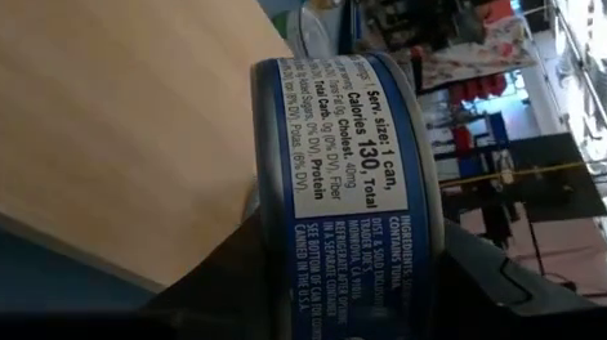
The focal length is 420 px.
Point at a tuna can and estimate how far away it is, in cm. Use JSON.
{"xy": [347, 174], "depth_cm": 8.2}
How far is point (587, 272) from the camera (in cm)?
351.9
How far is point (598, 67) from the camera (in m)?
4.434
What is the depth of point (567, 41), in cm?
452.7
